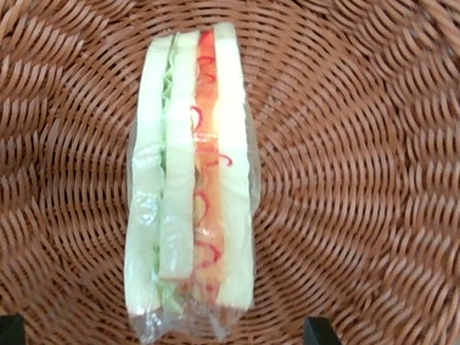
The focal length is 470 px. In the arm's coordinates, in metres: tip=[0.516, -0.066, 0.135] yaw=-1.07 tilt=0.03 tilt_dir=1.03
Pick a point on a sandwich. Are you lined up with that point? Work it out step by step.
Sandwich: pixel (189, 185)
Going straight down, the gripper lands at: (168, 320)
Gap right in the image ≈ 0.007 m
Gap up in the image ≈ 0.043 m
Image right, in the arm's axes = (cos(yaw), sin(yaw)) = (cos(-1.07), sin(-1.07)) = (0.480, -0.877)
Image up, in the arm's axes = (-sin(yaw), cos(yaw)) = (0.877, 0.480)
Move = gap right × image right + gap up × image up = 0.007 × (0.480, -0.877) + 0.043 × (0.877, 0.480) = (0.041, 0.015) m
Target = tip + move = (0.516, -0.066) + (0.041, 0.015) = (0.557, -0.051) m
Length of the move = √(0.041² + 0.015²) = 0.044 m
Lined up (within 0.02 m)? 0.044 ≥ 0.02, so no
